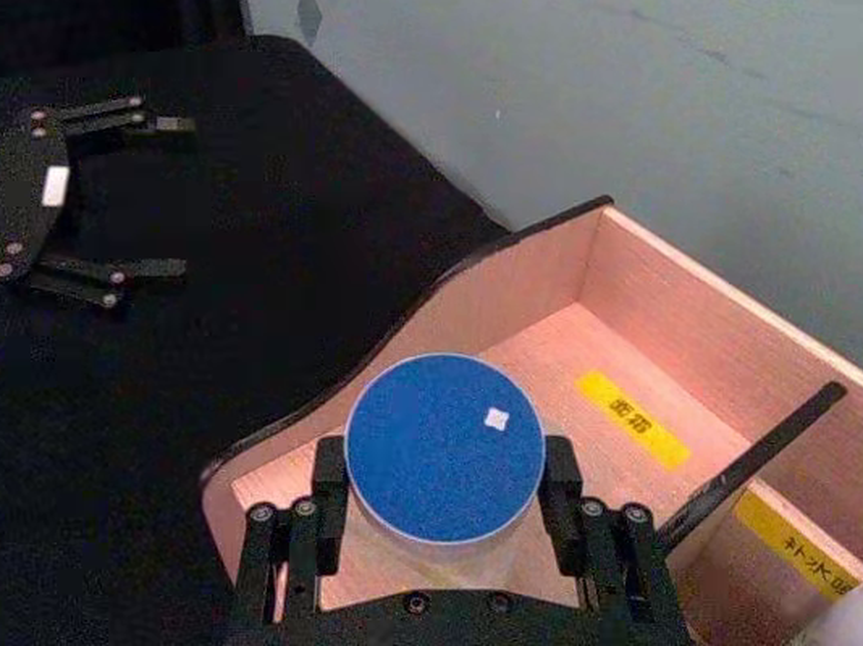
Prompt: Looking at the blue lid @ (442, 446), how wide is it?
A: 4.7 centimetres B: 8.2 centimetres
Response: A

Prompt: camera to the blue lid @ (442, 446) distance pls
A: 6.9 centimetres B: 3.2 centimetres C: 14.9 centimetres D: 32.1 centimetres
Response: C

